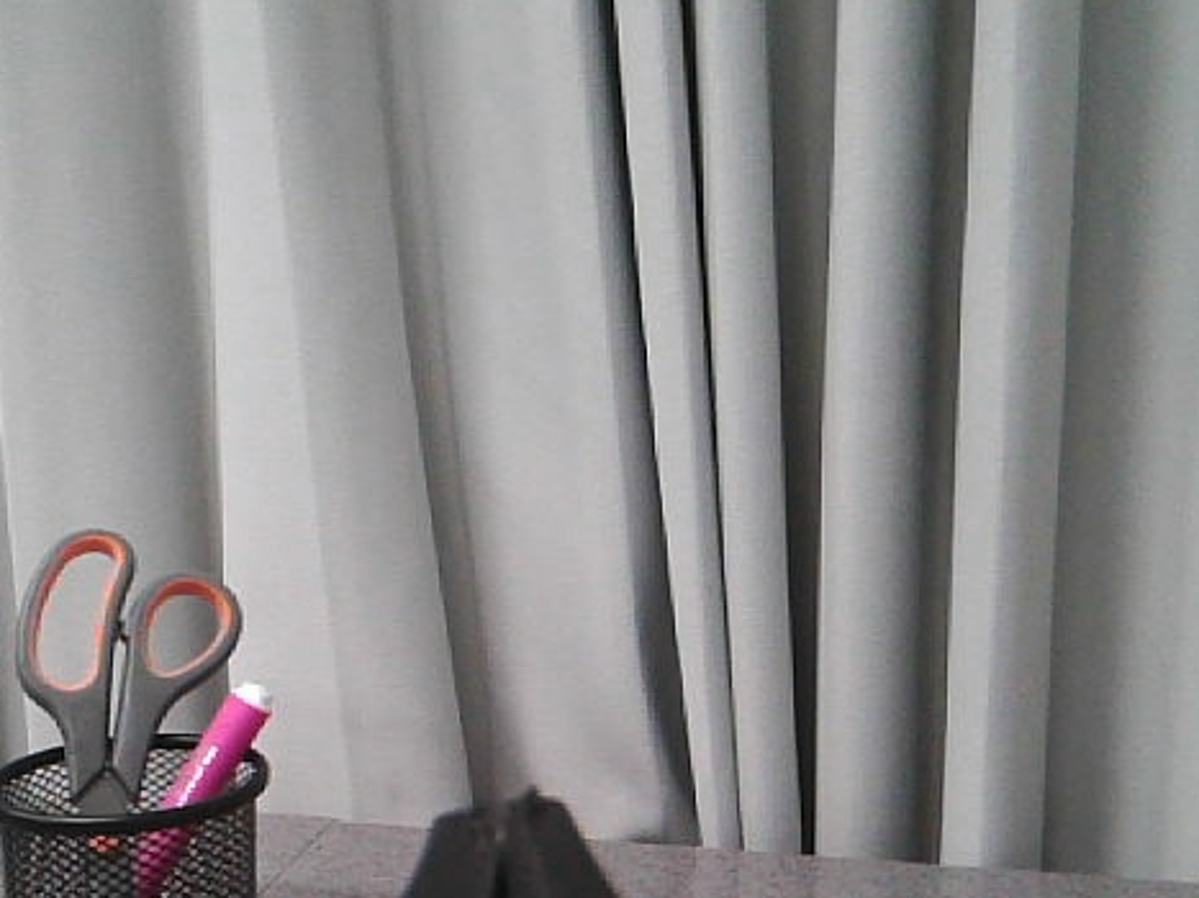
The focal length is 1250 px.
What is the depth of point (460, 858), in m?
0.100
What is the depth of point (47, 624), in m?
0.466
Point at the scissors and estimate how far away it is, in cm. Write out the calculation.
Pixel: (103, 763)
Endpoints: (22, 614), (168, 710)
Span in the image = sqrt((168 - 22)^2 + (710 - 614)^2) = 175 px
Real span: about 6.2 cm
Depth = focal length * real span / span in the image = 1250 * 6.2 / 175 = 44.3 cm
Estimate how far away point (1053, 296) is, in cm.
56.7
